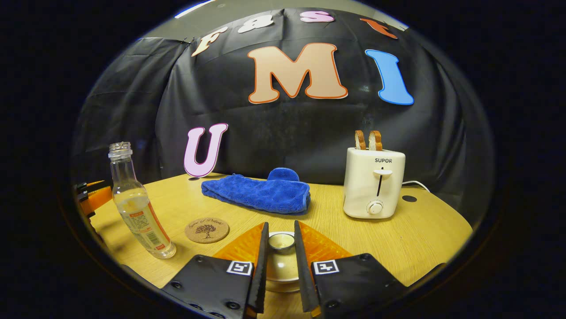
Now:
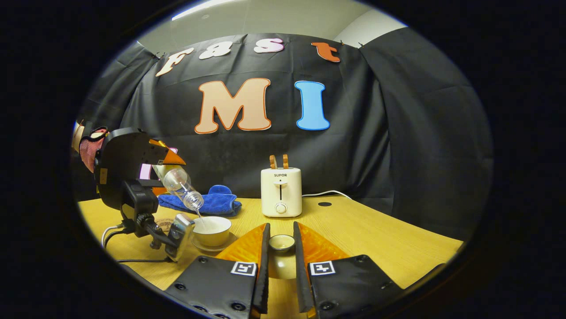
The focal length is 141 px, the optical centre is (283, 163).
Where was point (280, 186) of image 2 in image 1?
[381, 176]
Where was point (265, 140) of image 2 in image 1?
[342, 111]
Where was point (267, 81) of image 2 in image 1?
[332, 46]
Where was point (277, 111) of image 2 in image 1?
[352, 78]
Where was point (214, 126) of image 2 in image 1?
[274, 94]
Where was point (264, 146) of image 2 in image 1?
[340, 119]
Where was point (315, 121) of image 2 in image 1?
[398, 94]
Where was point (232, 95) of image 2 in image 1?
[293, 60]
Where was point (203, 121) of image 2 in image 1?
[259, 89]
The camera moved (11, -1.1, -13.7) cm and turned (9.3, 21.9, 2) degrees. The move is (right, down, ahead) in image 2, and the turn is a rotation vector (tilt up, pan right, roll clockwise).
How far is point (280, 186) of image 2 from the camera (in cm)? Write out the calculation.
Same point in image 1: (381, 176)
Lens distortion: too large to triangulate
Estimated depth ≈ 43.2 cm
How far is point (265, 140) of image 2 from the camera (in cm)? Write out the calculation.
Same point in image 1: (342, 111)
Lens distortion: too large to triangulate
Estimated depth ≈ 69.2 cm
